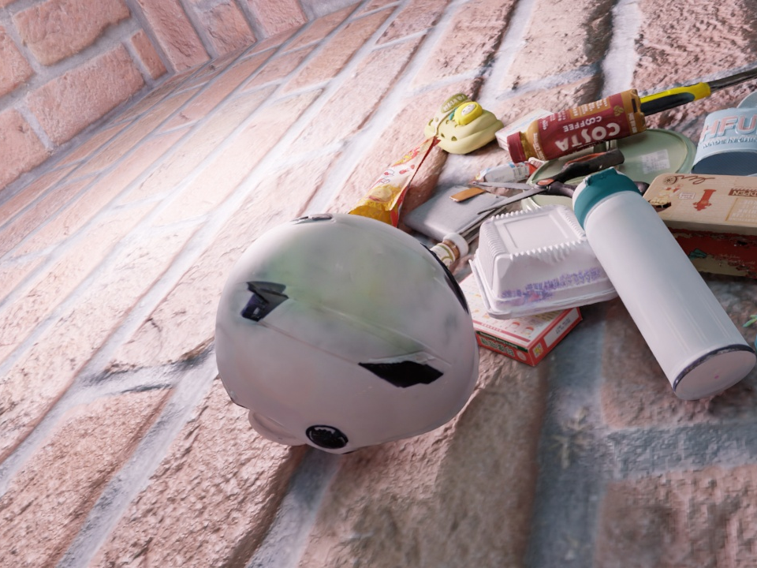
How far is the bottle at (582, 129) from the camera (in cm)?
95.0
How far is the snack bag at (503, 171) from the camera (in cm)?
101.4
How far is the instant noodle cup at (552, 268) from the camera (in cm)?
76.1
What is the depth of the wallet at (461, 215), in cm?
98.5
